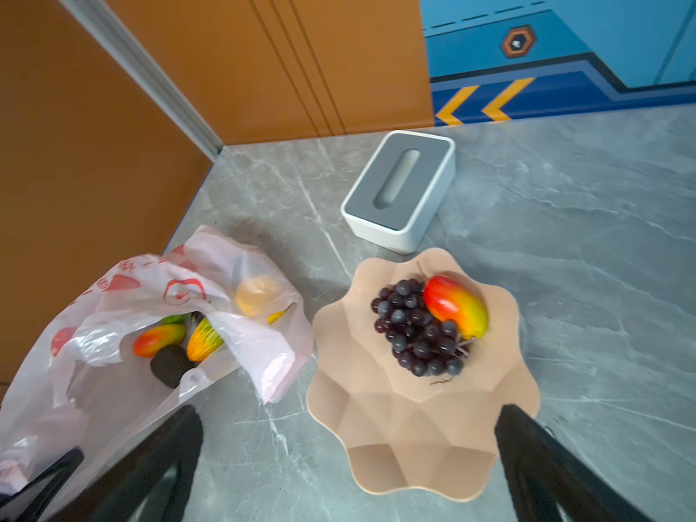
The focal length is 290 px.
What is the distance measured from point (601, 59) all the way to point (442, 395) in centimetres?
51.2

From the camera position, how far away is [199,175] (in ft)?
2.699

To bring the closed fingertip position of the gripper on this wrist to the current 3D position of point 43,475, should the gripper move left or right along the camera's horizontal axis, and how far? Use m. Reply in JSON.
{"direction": "left", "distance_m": 0.276}

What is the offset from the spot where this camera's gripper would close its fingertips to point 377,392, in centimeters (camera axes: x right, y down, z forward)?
(3.6, 10.9, 28.5)

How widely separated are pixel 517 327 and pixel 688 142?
0.368 meters

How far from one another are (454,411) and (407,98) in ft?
1.679

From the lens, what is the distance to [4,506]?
0.833ft

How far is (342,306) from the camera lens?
0.404 metres

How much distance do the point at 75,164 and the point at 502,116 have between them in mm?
832

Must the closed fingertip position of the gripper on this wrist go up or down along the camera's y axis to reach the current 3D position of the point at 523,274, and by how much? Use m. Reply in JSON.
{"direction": "up", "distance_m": 0.033}

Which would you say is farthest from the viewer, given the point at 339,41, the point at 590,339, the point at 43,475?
the point at 339,41

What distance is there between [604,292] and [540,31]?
0.359m

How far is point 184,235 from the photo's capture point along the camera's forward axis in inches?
27.30

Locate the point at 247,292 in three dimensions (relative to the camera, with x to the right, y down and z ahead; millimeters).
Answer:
(-147, 43, 431)

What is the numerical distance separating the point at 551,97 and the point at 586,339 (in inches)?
15.03

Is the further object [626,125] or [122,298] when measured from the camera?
[626,125]

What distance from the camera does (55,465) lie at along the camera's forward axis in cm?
28.0

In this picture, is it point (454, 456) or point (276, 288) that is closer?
point (454, 456)

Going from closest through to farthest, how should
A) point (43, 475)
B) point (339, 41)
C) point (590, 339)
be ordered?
1. point (43, 475)
2. point (590, 339)
3. point (339, 41)

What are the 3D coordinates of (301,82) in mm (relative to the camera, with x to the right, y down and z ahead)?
(-98, -349, 609)

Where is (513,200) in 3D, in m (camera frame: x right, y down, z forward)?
(0.252, -0.087, 0.439)

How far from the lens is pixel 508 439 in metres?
0.089

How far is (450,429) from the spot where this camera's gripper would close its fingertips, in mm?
284

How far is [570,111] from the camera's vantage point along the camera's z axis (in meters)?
0.492

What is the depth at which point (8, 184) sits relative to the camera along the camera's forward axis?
0.508 m

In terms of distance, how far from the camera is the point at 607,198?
393mm

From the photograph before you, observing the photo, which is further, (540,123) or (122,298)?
(540,123)
